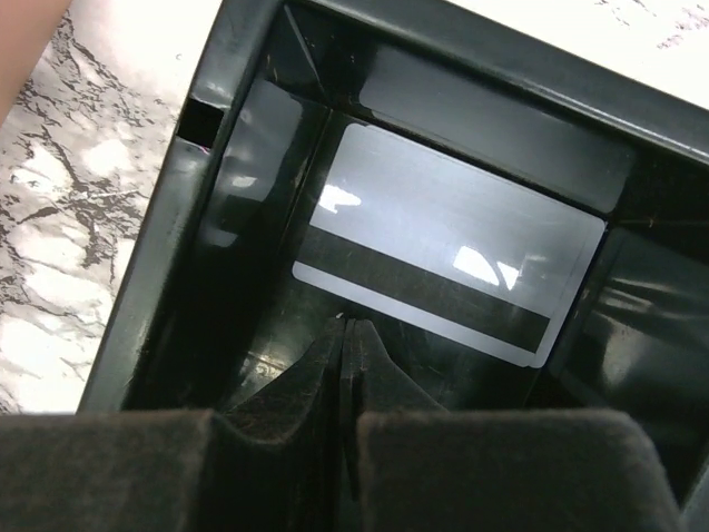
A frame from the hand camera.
### For the spot at <129, 99> and the spot at <636, 286>, whose distance to the camera is larger?
The spot at <129, 99>, I'd say.

### how far is it the spot at <232, 68> to the spot at <171, 98>
About 92 mm.

### Is the distance from the camera to the spot at <327, 23> greater than the distance to the spot at <171, 98>? Return a boolean.
False

### How far away from the viewer does the spot at <115, 331> sit?
I'd estimate 89 mm.

### Which has the lower depth value, the spot at <232, 68> or the spot at <31, 135>?
The spot at <232, 68> is closer.

